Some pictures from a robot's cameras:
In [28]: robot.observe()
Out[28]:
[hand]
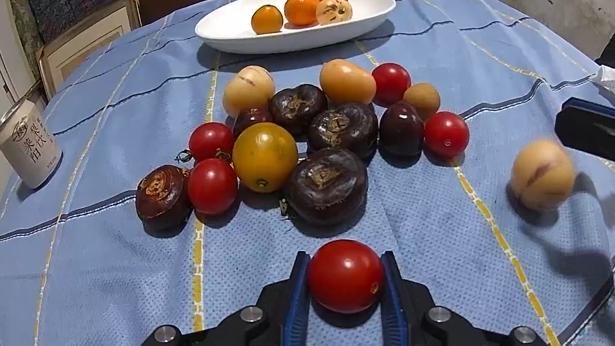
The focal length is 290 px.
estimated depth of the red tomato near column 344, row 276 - 4.0 inches
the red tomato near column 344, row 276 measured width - 1.1 inches
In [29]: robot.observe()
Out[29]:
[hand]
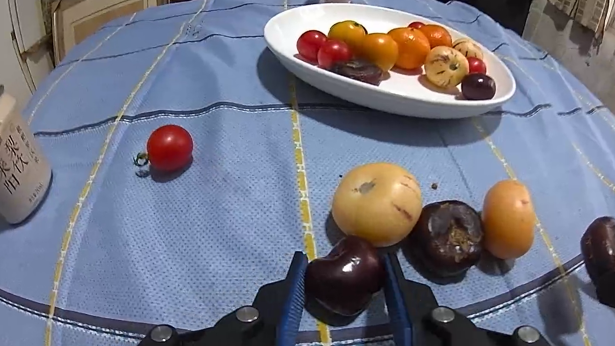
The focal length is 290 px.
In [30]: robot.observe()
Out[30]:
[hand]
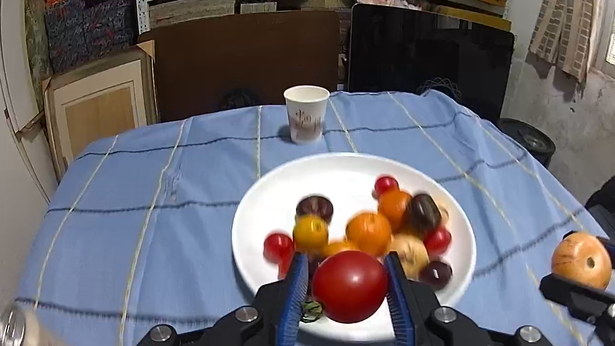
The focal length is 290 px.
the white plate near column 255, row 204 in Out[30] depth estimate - 12.2 inches
